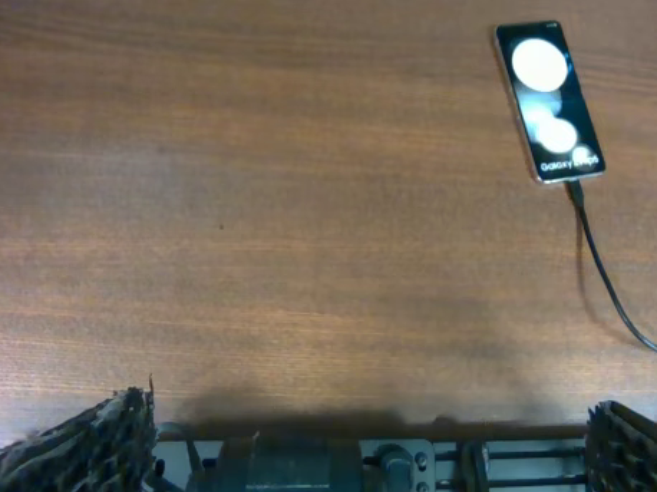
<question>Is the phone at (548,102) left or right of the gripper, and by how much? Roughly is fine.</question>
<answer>That's 0.16 m to the right.</answer>
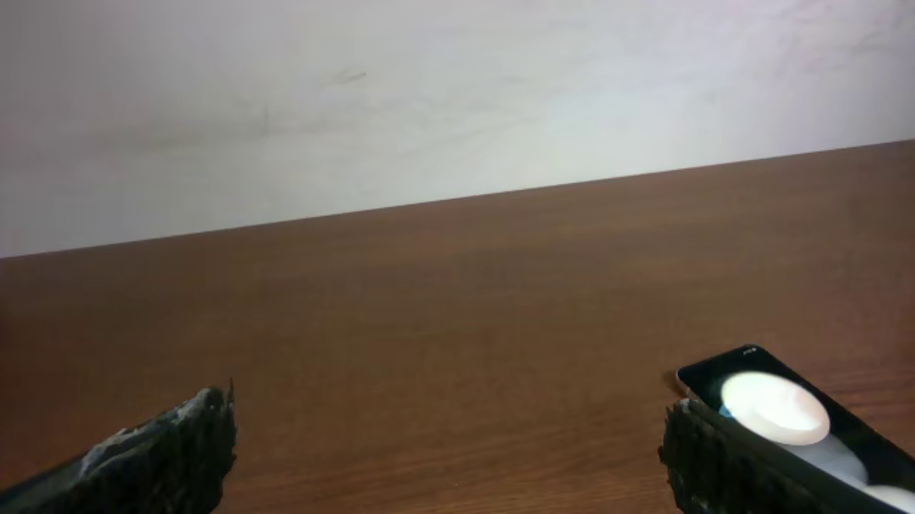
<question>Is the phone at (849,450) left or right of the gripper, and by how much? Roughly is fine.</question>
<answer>That's 0.22 m to the right.</answer>
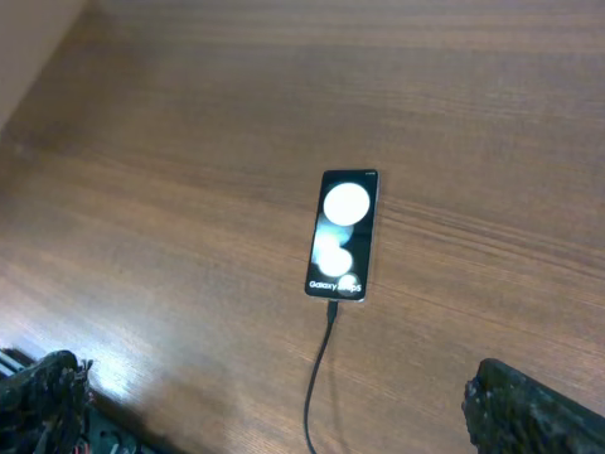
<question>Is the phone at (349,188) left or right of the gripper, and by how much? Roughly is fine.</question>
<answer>That's 0.08 m to the right.</answer>
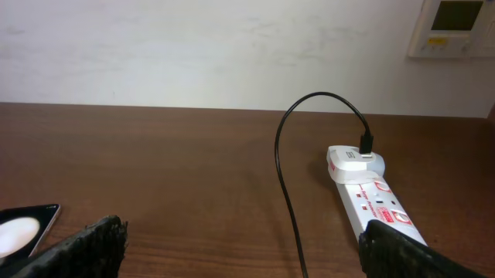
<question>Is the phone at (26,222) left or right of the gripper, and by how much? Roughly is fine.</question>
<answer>That's 0.26 m to the left.</answer>
